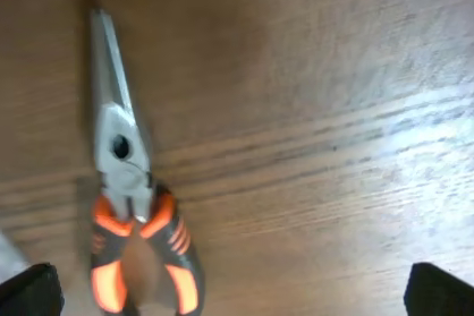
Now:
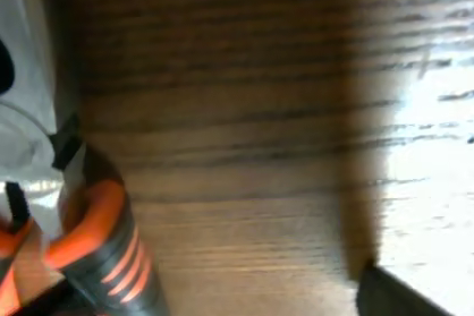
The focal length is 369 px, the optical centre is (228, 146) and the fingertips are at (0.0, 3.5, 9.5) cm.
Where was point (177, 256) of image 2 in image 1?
[204, 232]
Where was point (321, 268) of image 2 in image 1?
[286, 228]
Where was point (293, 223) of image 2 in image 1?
[265, 204]
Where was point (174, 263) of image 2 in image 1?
[203, 236]
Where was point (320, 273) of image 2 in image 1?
[286, 231]
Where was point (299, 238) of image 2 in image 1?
[270, 212]
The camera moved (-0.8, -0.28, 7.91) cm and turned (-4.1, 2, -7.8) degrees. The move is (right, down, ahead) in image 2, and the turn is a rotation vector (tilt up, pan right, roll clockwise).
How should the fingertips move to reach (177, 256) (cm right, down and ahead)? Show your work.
Same point in image 1: (204, 232)
Lens distortion: small
With the camera's turn undone = (204, 232) rotated by (4.1, -2, 7.8) degrees = (182, 200)
Disparity in y = 200 − 256 = -56 px
Pixels from centre = 200 − 146 = 54 px
Depth = (focal length × move down − pixels from centre × move ahead) ÷ disparity = (369 × (-0.28) − 54 × 7.91) ÷ (-56) = (-103.32 − 427.14) ÷ (-56) = -530.46 ÷ (-56) = 9.5 cm
Right of the camera = (x − centre x) × depth ÷ focal length = (177 − 228) × 9.5 ÷ 369 = -1.3 cm
Down from the camera = (y − centre y) × depth ÷ focal length = (256 − 146) × 9.5 ÷ 369 = 2.8 cm
From the fingertips = (right, down, depth) − fingertips = (-1.3, 2.8, 9.5) − (0.0, 3.5, 9.5) = (-1.3, -0.7, 0.0) cm
Between the fingers? yes
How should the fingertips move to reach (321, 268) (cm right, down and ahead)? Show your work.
Same point in image 1: (286, 228)
Lens distortion: small
With the camera's turn undone = (286, 228) rotated by (4.1, -2, 7.8) degrees = (263, 207)
Disparity in y = 207 − 268 = -61 px
Pixels from centre = 207 − 146 = 61 px
Depth = (focal length × move down − pixels from centre × move ahead) ÷ disparity = (369 × (-0.28) − 61 × 7.91) ÷ (-61) = (-103.32 − 482.51) ÷ (-61) = -585.83 ÷ (-61) = 9.6 cm
Right of the camera = (x − centre x) × depth ÷ focal length = (321 − 228) × 9.6 ÷ 369 = 2.4 cm
Down from the camera = (y − centre y) × depth ÷ focal length = (268 − 146) × 9.6 ÷ 369 = 3.2 cm
From the fingertips = (right, down, depth) − fingertips = (2.4, 3.2, 9.6) − (0.0, 3.5, 9.5) = (2.4, -0.3, 0.1) cm
Between the fingers? maybe
